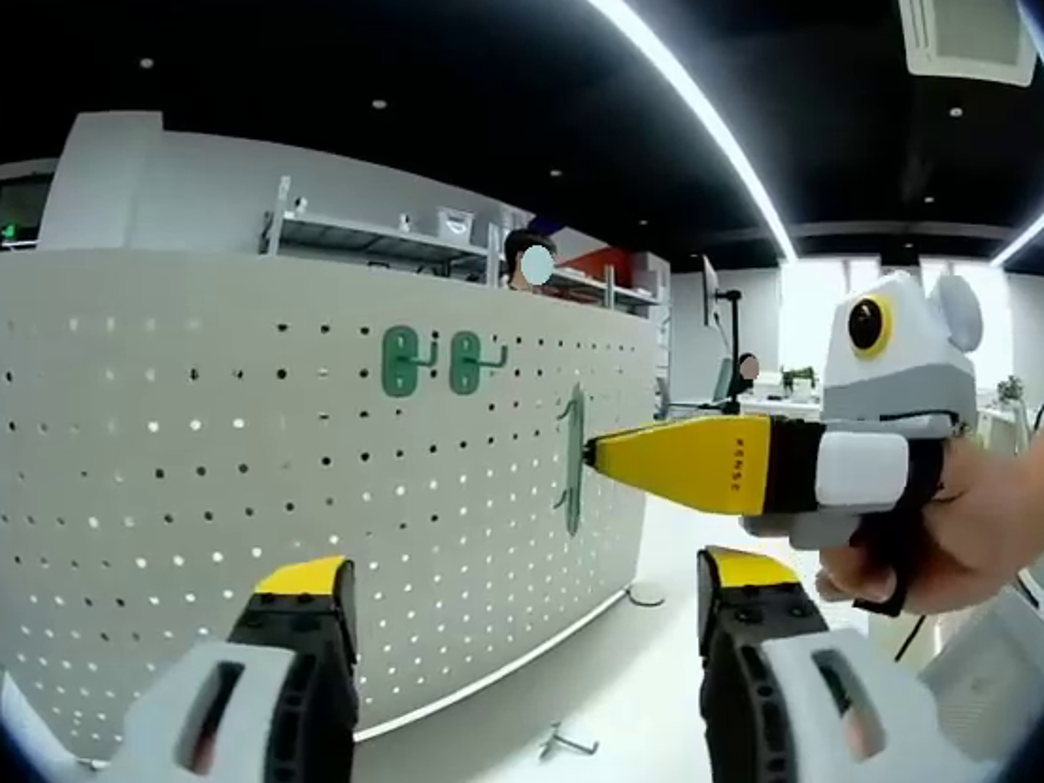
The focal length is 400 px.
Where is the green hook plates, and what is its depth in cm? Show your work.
Pixel: (412, 363)
Edges: (410, 327), (410, 395)
Span in the image = 395 - 327 = 68 px
Actual span ≈ 4.4 cm
Distance from the camera = focal length × actual span / span in the image = 400 × 4.4 / 68 = 25.9 cm
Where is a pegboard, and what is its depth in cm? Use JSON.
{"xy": [199, 480], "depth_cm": 15.6}
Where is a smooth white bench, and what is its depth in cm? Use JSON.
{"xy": [631, 687], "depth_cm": 29.8}
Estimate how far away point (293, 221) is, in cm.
179.4
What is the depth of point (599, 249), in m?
4.72
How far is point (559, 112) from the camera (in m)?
2.36
